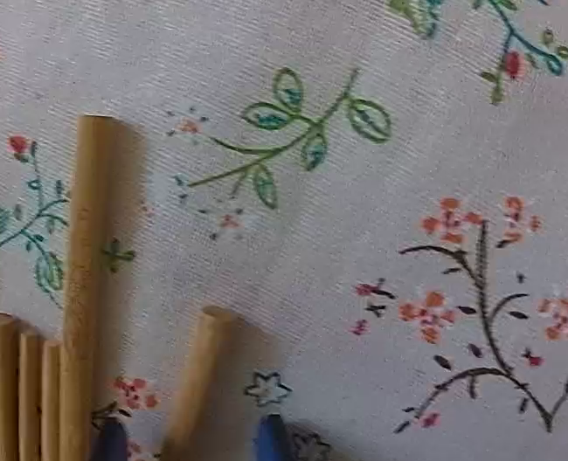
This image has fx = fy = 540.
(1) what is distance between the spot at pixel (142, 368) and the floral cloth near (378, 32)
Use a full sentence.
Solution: The 3D distance between the spot at pixel (142, 368) and the floral cloth near (378, 32) comes to 9.0 centimetres.
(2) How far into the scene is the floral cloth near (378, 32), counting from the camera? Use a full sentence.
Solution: The distance between the lens and the floral cloth near (378, 32) is 10.1 centimetres.
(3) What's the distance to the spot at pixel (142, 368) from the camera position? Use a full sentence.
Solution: The spot at pixel (142, 368) sits 12.0 centimetres from the camera.
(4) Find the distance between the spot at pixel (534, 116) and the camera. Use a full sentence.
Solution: Looking through the camera, the spot at pixel (534, 116) is about 9.8 centimetres away.
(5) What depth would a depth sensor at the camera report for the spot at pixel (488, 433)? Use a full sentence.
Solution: Seen from the camera, the spot at pixel (488, 433) lies at a depth of 10.9 centimetres.
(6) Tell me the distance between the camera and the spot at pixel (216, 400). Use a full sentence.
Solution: The depth of the spot at pixel (216, 400) is 11.8 centimetres.
